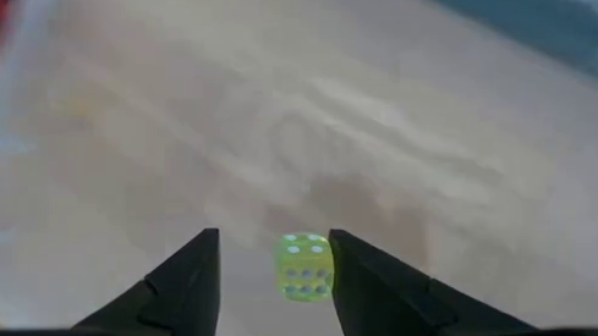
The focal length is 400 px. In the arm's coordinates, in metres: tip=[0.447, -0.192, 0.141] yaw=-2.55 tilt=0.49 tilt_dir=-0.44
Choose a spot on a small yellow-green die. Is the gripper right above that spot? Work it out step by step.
Small yellow-green die: pixel (303, 265)
Spot straight below the gripper: (280, 246)
Gap right in the picture ≈ 0.007 m
Gap up in the picture ≈ -0.006 m
Picture right, in the arm's axes = (cos(yaw), sin(yaw)) = (cos(-2.55), sin(-2.55)) = (-0.830, -0.558)
Picture up, in the arm's axes = (-sin(yaw), cos(yaw)) = (0.558, -0.830)
Move = gap right × picture right + gap up × picture up = 0.007 × (-0.830, -0.558) + (-0.006) × (0.558, -0.830) = (-0.009, 0.001) m
New position = tip + move = (0.447, -0.192) + (-0.009, 0.001) = (0.438, -0.191) m
Distance to move = √((-0.009)² + 0.001²) = 0.009 m
Lined up (within 0.02 m)? 0.009 < 0.02, so yes
